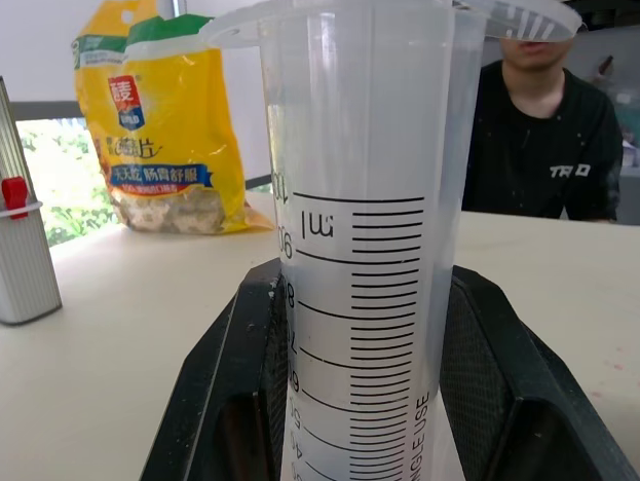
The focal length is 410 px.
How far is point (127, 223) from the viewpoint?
0.521 metres

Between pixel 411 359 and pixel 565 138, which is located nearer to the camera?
pixel 411 359

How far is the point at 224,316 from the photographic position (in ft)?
0.241

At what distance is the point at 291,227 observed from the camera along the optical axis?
7.5 centimetres

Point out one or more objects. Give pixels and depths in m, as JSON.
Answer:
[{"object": "syringe", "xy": [365, 251], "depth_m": 0.068}]

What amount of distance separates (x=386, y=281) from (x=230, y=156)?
0.462 metres

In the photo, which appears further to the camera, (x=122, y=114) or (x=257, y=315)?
(x=122, y=114)

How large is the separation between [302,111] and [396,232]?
0.083 feet

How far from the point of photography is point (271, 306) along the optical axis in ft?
0.242

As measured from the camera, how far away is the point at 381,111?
0.063 m

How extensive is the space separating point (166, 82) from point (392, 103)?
44.4 centimetres

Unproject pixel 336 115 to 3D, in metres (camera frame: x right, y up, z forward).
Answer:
(0.003, 0.020, 0.064)

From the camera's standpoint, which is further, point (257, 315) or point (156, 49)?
point (156, 49)

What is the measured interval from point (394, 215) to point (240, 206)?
0.474 meters

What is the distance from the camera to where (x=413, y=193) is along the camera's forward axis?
0.066 metres

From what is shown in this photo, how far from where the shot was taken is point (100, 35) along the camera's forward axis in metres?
0.470

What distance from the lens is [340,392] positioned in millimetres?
79

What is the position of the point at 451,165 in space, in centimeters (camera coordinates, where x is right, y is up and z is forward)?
(2.2, 1.3, 6.9)
